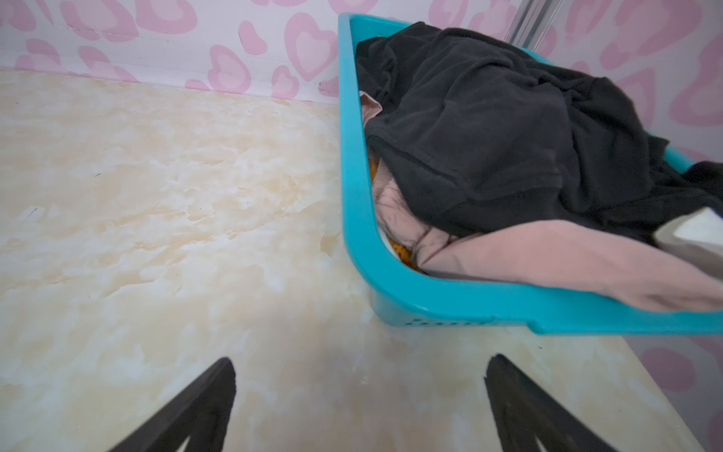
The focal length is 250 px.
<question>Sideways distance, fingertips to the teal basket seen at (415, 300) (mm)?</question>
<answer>Right 19 millimetres.</answer>
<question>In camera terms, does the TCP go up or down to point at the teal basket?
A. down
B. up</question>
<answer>B</answer>
